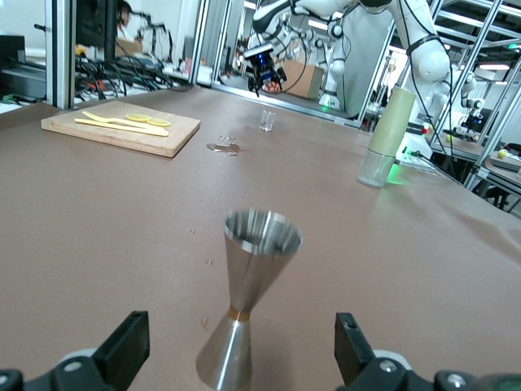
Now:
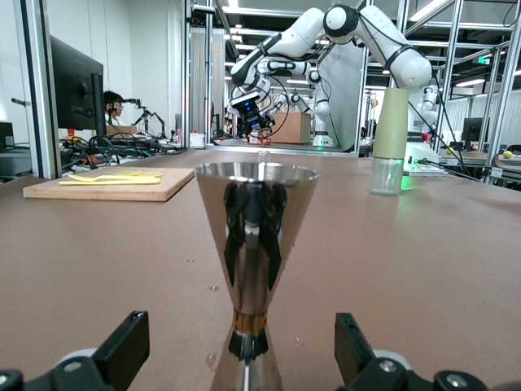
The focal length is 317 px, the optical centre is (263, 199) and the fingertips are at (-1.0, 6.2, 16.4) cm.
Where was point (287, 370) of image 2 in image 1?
[257, 343]
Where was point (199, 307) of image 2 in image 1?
[195, 277]
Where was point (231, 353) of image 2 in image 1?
[221, 331]
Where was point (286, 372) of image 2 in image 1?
[255, 345]
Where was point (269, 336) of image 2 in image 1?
[250, 325]
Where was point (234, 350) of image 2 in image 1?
[224, 330]
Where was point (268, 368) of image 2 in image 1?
[245, 347]
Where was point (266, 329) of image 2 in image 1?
[249, 321]
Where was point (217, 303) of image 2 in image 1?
[212, 276]
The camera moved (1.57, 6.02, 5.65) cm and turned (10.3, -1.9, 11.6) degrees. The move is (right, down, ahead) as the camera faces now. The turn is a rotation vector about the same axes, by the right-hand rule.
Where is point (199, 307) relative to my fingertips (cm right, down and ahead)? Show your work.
In image 1: (195, 277)
Lens distortion: small
Without the rotation = (195, 277) rotated by (-10.3, 1.9, -11.6) degrees = (226, 352)
Parallax in y = 352 − 307 = 45 px
Pixels from centre = 352 − 199 = 153 px
Depth = (focal length × move down − pixels from centre × move ahead) ÷ parallax = (317 × 6.02 − 153 × 5.65) ÷ 45 = (1908.34 − 864.45) ÷ 45 = 1043.89 ÷ 45 = 23.2 cm
Right of the camera = (x − centre x) × depth ÷ focal length = (199 − 263) × 23.2 ÷ 317 = -4.7 cm
Down from the camera = (y − centre y) × depth ÷ focal length = (307 − 199) × 23.2 ÷ 317 = 7.9 cm
From the fingertips = (right, down, depth) − fingertips = (-4.7, 7.9, 23.2) − (-1.0, 6.2, 16.4) = (-3.7, 1.7, 6.8) cm
Would the fingertips close on that exact spot? no
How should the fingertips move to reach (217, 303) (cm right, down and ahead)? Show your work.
In image 1: (212, 276)
Lens distortion: small
Without the rotation = (212, 276) rotated by (-10.3, 1.9, -11.6) degrees = (243, 347)
Parallax in y = 347 − 303 = 44 px
Pixels from centre = 347 − 199 = 148 px
Depth = (focal length × move down − pixels from centre × move ahead) ÷ parallax = (317 × 6.02 − 148 × 5.65) ÷ 44 = (1908.34 − 836.2) ÷ 44 = 1072.14 ÷ 44 = 24.4 cm
Right of the camera = (x − centre x) × depth ÷ focal length = (217 − 263) × 24.4 ÷ 317 = -3.5 cm
Down from the camera = (y − centre y) × depth ÷ focal length = (303 − 199) × 24.4 ÷ 317 = 8.0 cm
From the fingertips = (right, down, depth) − fingertips = (-3.5, 8.0, 24.4) − (-1.0, 6.2, 16.4) = (-2.5, 1.8, 8.0) cm
Would the fingertips close on that exact spot? no
